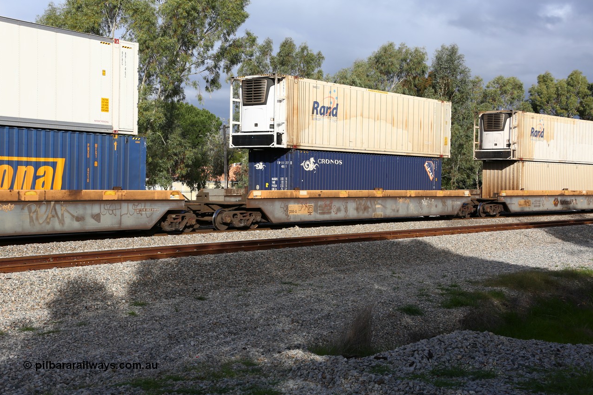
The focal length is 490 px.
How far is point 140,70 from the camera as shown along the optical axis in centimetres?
3473

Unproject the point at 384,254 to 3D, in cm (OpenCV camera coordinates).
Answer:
(220, 143, 1227)

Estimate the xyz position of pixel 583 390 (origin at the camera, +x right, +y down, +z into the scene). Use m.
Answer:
(2.60, 1.74, 4.43)

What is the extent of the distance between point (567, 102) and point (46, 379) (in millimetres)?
86327

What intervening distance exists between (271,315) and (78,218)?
781 cm

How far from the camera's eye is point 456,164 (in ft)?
160

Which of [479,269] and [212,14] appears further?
[212,14]

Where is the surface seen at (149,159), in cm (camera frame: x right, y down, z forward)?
(-1052, -274, 3504)

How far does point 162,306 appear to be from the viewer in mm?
7688

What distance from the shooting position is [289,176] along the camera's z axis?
17.3 metres

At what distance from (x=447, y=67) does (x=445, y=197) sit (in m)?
34.9

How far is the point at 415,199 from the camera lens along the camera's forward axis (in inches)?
810

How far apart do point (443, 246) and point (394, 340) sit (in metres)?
7.45

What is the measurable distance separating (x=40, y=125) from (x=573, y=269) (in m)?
13.6

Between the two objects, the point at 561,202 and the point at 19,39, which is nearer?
the point at 19,39

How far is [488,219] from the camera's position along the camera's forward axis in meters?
22.1

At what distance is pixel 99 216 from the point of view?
13.2 meters

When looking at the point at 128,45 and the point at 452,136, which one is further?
the point at 452,136

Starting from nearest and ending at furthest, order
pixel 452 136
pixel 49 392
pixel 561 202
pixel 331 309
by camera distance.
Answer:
1. pixel 49 392
2. pixel 331 309
3. pixel 561 202
4. pixel 452 136

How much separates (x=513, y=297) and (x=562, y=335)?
62.9 inches

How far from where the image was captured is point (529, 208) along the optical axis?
81.4ft

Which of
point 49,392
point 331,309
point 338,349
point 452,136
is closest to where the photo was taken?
point 49,392

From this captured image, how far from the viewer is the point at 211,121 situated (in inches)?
2948
